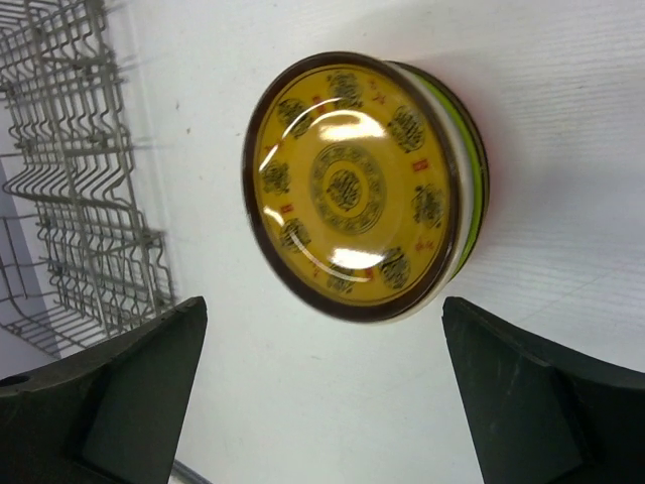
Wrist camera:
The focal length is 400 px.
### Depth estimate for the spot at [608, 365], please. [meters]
0.080 meters.

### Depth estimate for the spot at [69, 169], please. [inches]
19.2 inches.

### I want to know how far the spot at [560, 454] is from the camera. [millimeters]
75 millimeters.

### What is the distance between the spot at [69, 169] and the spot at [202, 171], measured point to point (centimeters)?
21.6 centimeters.

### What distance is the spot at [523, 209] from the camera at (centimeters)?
23.6 centimeters.

